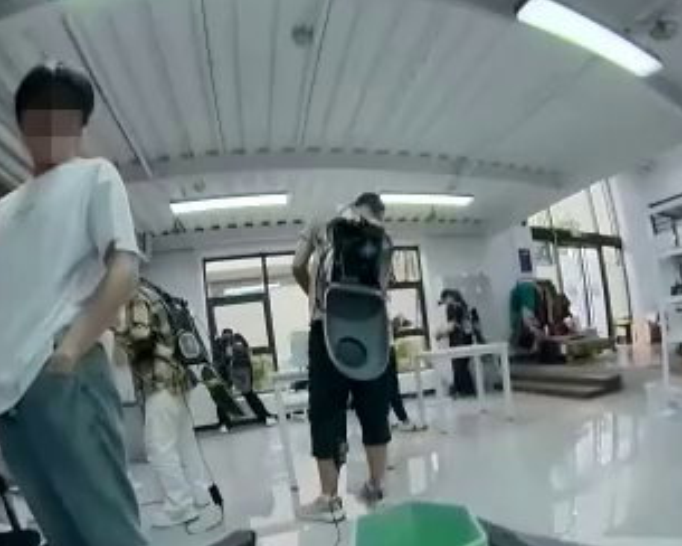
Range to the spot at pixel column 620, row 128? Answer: ~303.4 centimeters
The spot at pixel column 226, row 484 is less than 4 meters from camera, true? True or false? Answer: true
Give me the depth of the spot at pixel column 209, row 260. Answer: ~504.6 centimeters
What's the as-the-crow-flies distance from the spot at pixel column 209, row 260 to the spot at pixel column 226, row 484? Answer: ~358.7 centimeters
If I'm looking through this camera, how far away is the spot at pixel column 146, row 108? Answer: ~255.6 centimeters
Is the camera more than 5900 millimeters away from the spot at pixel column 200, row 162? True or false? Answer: false
